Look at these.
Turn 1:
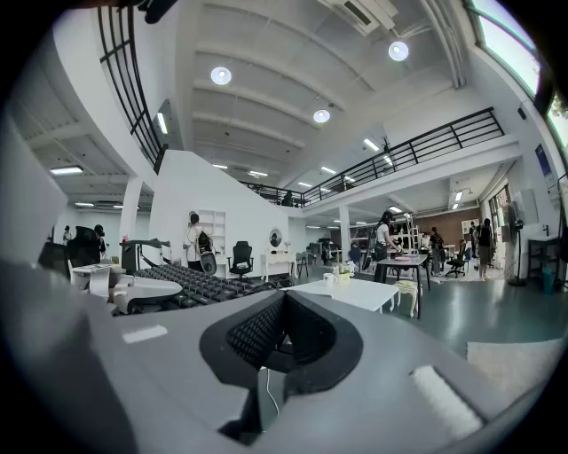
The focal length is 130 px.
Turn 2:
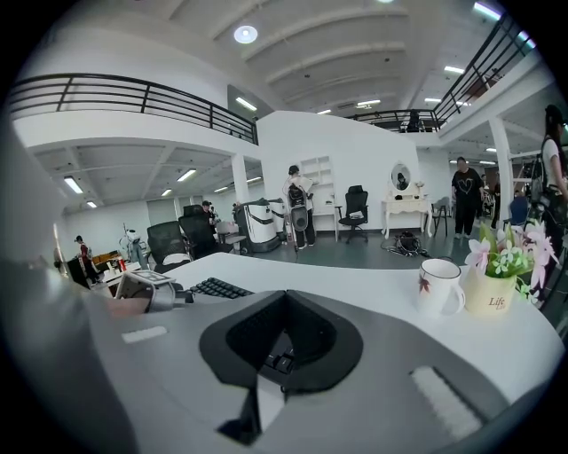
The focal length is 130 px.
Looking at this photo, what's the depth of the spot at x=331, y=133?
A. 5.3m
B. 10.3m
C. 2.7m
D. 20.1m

C

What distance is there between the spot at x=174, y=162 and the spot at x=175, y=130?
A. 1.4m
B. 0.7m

A

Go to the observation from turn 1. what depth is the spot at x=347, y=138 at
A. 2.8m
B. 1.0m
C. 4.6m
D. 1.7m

C

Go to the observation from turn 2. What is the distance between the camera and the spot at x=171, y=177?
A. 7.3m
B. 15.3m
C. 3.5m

C

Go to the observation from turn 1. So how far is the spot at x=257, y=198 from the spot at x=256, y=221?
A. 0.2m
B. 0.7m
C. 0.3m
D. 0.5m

B

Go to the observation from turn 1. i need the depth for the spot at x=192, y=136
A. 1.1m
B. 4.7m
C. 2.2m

B

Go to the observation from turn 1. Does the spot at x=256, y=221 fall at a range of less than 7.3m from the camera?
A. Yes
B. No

A

